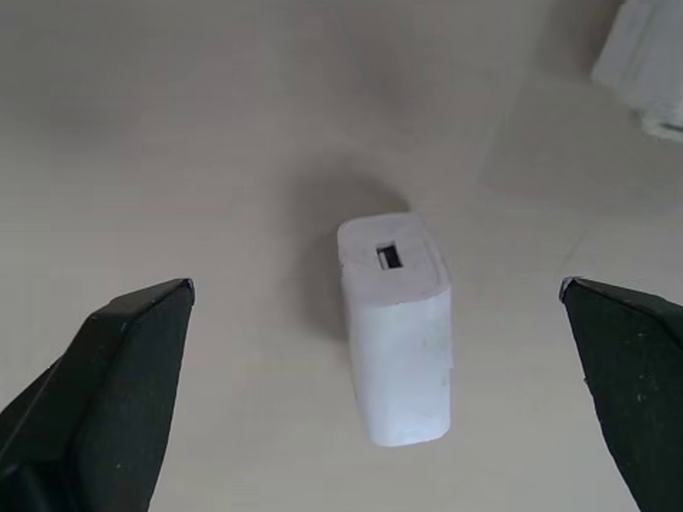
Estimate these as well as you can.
pixel (124, 369) range from camera: 70 millimeters
pixel (303, 174) range from camera: 141 millimeters
pixel (576, 57) range from camera: 131 millimeters
pixel (576, 293) range from camera: 101 millimeters
pixel (447, 167) range from camera: 144 millimeters
pixel (618, 50) range from camera: 119 millimeters
